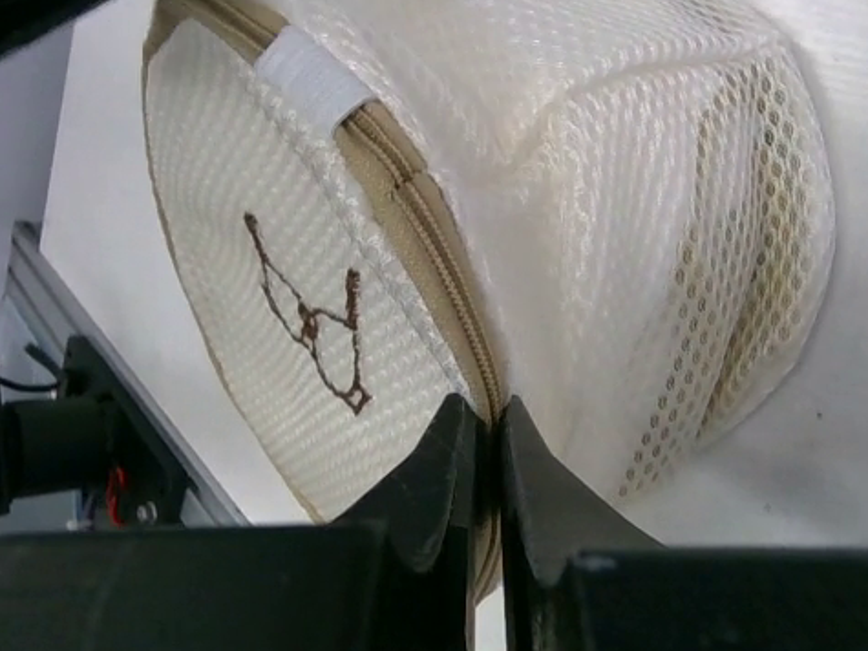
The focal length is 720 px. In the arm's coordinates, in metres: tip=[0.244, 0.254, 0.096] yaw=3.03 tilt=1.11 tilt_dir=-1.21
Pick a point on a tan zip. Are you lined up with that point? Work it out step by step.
Tan zip: at (412, 213)
Going straight down, the gripper lands at: (693, 376)
Gap right in the picture ≈ 0.008 m, after correcting for the viewing angle (in raw pixels, the point is left of the landing spot)
Gap up in the picture ≈ 0.033 m
Picture right, in the arm's axes = (cos(yaw), sin(yaw)) = (cos(3.03), sin(3.03)) = (-0.994, 0.111)
Picture up, in the arm's axes = (-sin(yaw), cos(yaw)) = (-0.111, -0.994)
Move = gap right × picture right + gap up × picture up = 0.008 × (-0.994, 0.111) + 0.033 × (-0.111, -0.994) = (-0.012, -0.032) m
New position = tip + move = (0.244, 0.254) + (-0.012, -0.032) = (0.232, 0.222) m
Distance to move = √((-0.012)² + (-0.032)²) = 0.034 m
Lined up (within 0.02 m)? 0.034 ≥ 0.02, so no
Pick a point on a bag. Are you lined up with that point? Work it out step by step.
Bag: at (497, 176)
Going straight down, the gripper lands at: (693, 376)
Gap right in the picture ≈ 0.007 m, after correcting for the viewing angle (in raw pixels, the point is left of the landing spot)
Gap up in the picture ≈ 0.043 m
Picture right, in the arm's axes = (cos(yaw), sin(yaw)) = (cos(3.03), sin(3.03)) = (-0.994, 0.111)
Picture up, in the arm's axes = (-sin(yaw), cos(yaw)) = (-0.111, -0.994)
Move = gap right × picture right + gap up × picture up = 0.007 × (-0.994, 0.111) + 0.043 × (-0.111, -0.994) = (-0.012, -0.042) m
New position = tip + move = (0.244, 0.254) + (-0.012, -0.042) = (0.232, 0.212) m
Distance to move = √((-0.012)² + (-0.042)²) = 0.044 m
Lined up (within 0.02 m)? 0.044 ≥ 0.02, so no
